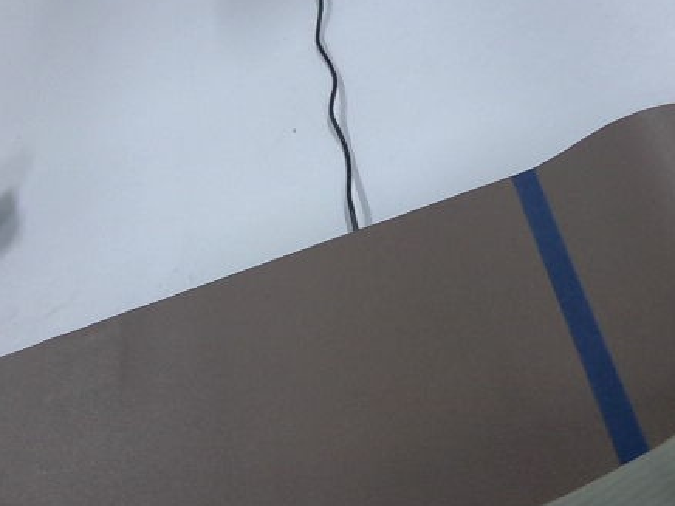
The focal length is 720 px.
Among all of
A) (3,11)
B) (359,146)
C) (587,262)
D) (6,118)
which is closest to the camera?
(587,262)

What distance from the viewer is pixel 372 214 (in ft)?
1.478

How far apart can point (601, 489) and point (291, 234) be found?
1.009 feet

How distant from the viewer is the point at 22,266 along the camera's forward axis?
1.795 feet

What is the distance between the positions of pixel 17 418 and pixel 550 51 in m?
0.376

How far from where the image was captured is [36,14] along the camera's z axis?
2.447 feet

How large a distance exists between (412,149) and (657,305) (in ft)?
0.799

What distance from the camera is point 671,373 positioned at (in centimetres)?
23.7

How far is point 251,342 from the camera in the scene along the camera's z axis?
0.310m

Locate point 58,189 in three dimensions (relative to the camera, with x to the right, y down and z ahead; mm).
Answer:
(-217, -50, 580)

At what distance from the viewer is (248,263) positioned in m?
0.467

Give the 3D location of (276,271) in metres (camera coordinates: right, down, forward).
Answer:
(-0.027, 0.008, 0.324)

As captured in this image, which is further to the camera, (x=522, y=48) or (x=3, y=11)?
(x=3, y=11)

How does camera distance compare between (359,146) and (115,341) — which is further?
(359,146)

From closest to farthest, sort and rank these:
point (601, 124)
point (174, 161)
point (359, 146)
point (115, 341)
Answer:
point (115, 341) → point (601, 124) → point (359, 146) → point (174, 161)

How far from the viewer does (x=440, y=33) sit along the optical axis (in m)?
0.516

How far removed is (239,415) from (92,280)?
257 mm

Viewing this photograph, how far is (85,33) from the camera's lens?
0.692 meters

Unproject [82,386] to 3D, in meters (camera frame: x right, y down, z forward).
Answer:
(-0.113, 0.059, 0.333)

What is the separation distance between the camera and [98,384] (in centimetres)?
33.1

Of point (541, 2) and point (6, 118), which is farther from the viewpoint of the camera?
point (6, 118)

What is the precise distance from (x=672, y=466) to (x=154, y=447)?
0.655ft

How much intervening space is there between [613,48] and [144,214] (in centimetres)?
34.3
